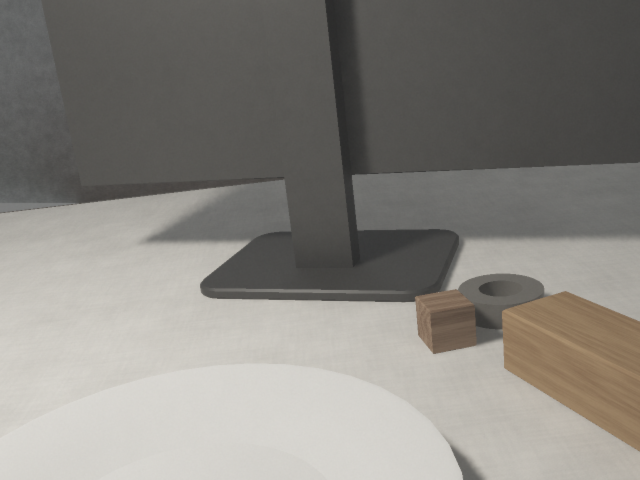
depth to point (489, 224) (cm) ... 74.8
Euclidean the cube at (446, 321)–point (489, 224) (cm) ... 29.6
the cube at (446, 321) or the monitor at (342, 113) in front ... cube
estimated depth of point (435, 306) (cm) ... 48.0
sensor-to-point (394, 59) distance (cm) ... 59.3
